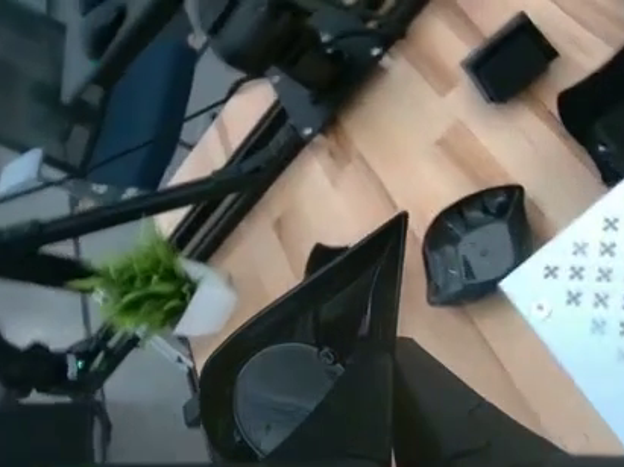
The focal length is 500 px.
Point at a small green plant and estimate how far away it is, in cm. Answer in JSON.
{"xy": [144, 287], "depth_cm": 49.0}
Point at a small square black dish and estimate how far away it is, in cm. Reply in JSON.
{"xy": [506, 62], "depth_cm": 40.2}
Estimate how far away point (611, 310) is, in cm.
20.3
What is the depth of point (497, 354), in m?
0.370
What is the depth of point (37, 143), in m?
1.661
